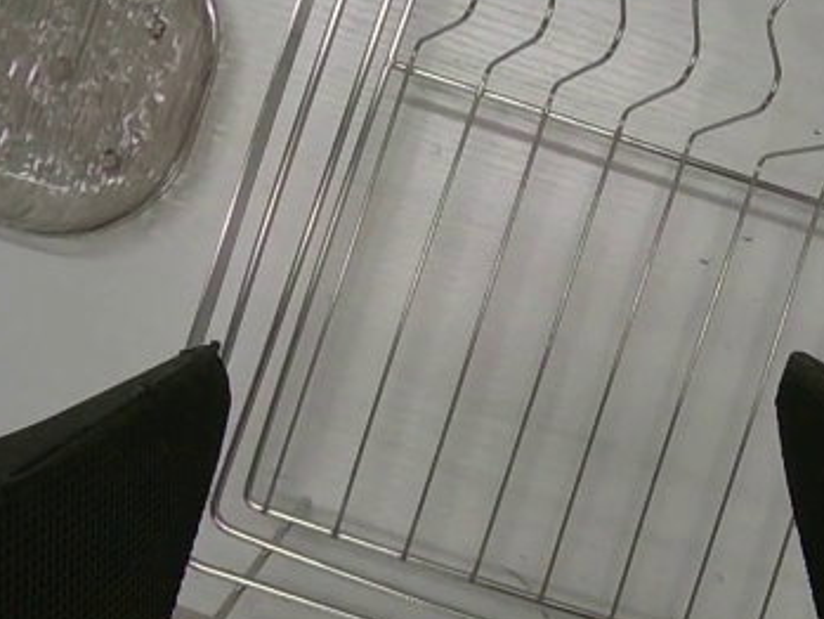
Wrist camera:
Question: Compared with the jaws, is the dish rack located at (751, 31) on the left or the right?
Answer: right

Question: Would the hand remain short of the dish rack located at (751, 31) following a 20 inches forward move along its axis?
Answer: no

